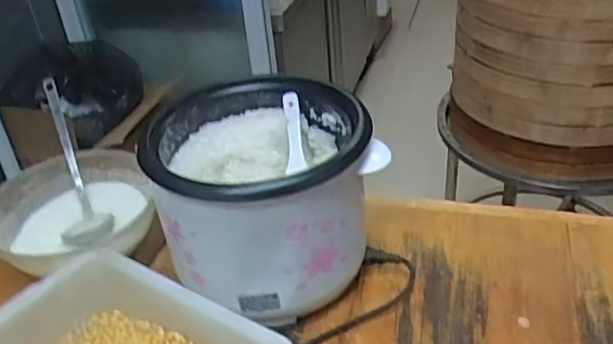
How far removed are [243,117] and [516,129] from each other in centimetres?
83.1

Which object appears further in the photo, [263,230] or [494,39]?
[494,39]

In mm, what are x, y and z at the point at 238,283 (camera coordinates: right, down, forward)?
(-83, 137, 784)

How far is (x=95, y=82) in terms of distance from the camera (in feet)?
5.548

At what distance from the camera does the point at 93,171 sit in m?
1.086

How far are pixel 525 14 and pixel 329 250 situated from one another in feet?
2.713

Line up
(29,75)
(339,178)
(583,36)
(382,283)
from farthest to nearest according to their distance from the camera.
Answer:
1. (29,75)
2. (583,36)
3. (382,283)
4. (339,178)

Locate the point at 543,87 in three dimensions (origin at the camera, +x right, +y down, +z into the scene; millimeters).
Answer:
(522, -187, 1406)

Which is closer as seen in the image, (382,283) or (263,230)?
(263,230)

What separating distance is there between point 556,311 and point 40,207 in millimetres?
757

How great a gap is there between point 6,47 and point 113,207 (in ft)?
2.739

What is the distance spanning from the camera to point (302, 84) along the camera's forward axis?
906 mm

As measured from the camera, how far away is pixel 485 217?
97.9cm

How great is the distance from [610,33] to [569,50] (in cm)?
8.4

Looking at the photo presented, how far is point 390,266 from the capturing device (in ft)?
2.929

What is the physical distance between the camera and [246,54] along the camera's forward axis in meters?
1.912

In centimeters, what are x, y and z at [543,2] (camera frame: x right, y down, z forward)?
(48.5, -34.8, 130.6)

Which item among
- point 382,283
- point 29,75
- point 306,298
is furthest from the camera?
point 29,75

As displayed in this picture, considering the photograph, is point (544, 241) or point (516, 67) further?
point (516, 67)

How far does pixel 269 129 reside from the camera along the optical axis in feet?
2.933

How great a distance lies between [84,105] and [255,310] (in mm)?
1110

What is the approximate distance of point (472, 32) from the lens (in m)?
1.372

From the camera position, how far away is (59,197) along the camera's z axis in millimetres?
1008
